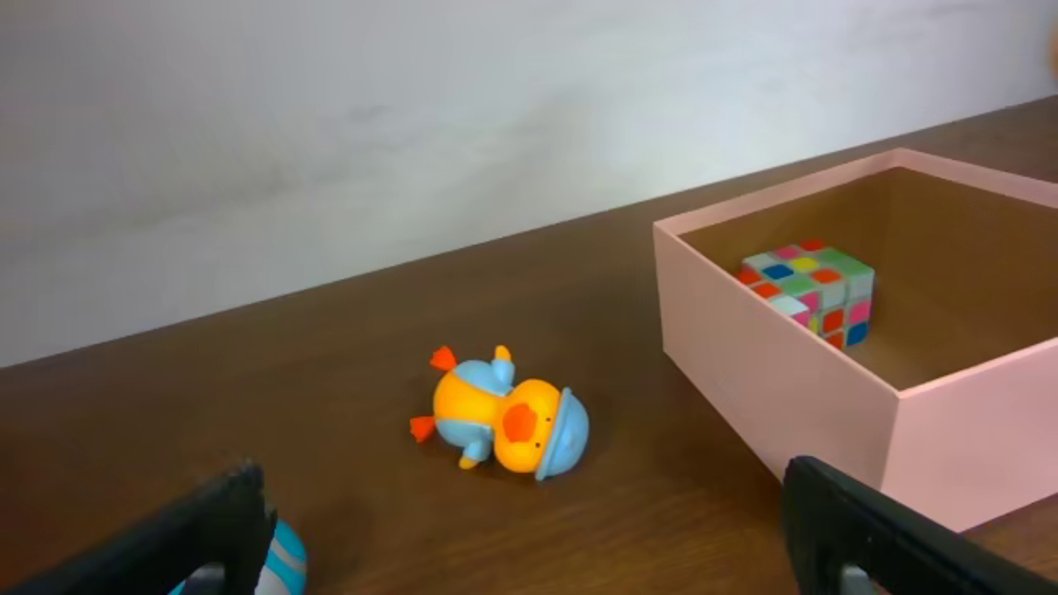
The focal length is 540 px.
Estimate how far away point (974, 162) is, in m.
0.560
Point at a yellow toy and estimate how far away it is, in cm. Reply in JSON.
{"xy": [523, 420], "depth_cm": 29.2}
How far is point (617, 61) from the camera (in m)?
0.562
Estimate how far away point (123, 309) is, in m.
0.584
